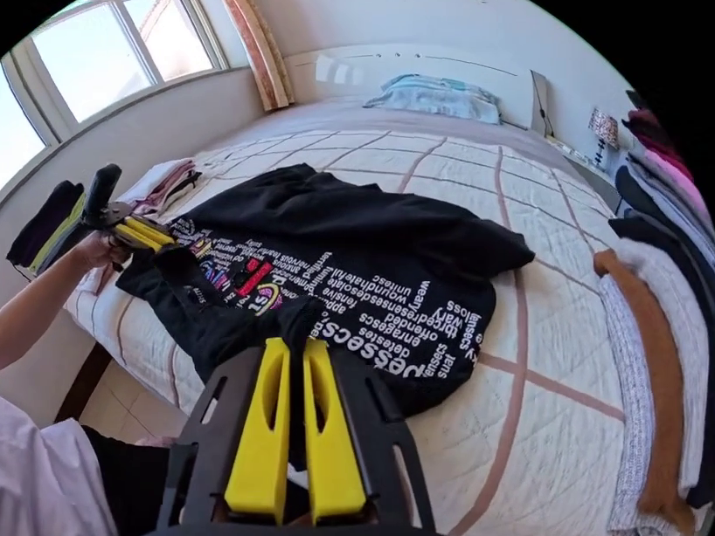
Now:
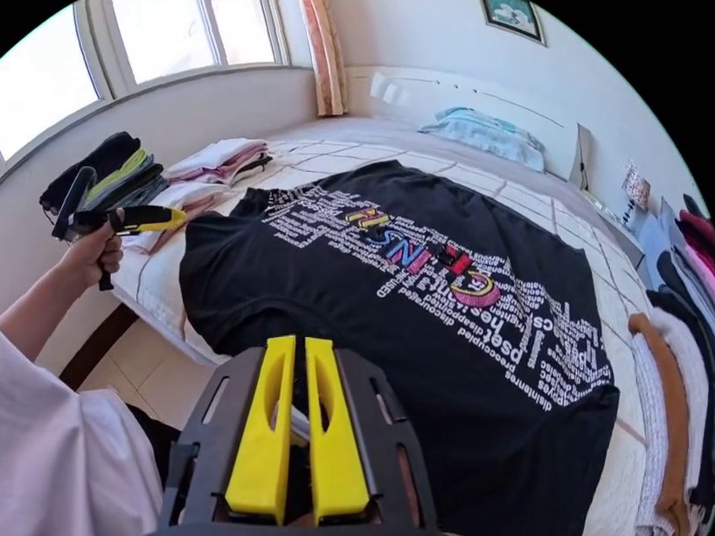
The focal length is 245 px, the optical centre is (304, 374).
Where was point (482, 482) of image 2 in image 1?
hidden
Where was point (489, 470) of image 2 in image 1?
hidden
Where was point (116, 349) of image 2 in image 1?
[109, 375]
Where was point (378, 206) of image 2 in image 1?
hidden
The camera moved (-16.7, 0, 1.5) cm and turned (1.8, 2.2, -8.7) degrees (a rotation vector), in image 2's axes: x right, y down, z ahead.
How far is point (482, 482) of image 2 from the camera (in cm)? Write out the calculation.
Same point in image 1: hidden, so can't triangulate
Depth ≈ 19.1 cm
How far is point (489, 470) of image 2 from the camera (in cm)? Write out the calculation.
Same point in image 1: hidden, so can't triangulate
Depth ≈ 18.9 cm
